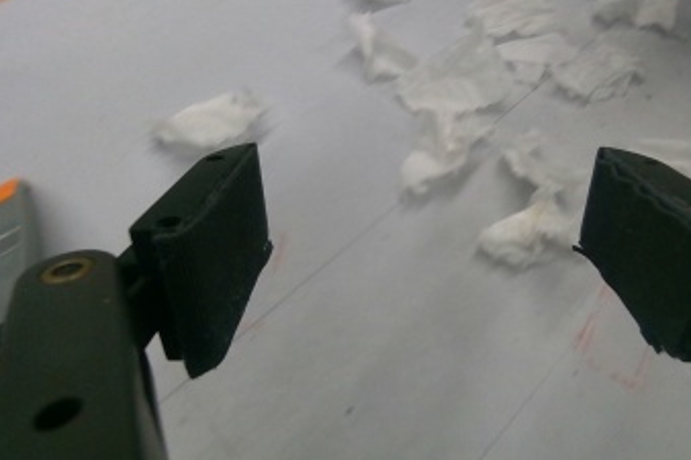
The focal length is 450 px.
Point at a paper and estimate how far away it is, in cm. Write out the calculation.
Location: (512, 11)
Edges: (468, 11), (550, 7)
Size in the image = sqrt((550 - 468)**2 + (11 - 7)**2) = 82 px
Physical size ~ 5.0 cm
Distance from the camera = focal length * physical size / size in the image = 450 * 5.0 / 82 = 27.4 cm
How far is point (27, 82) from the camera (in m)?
0.250
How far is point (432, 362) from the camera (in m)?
0.166
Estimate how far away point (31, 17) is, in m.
0.282
